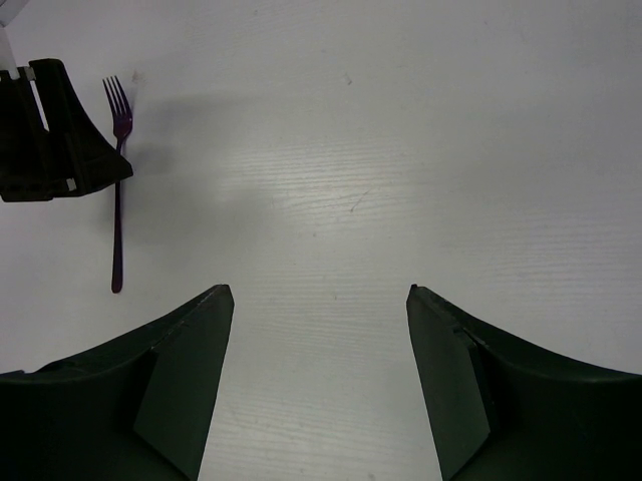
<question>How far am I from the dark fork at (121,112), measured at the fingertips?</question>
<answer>34.9 cm</answer>
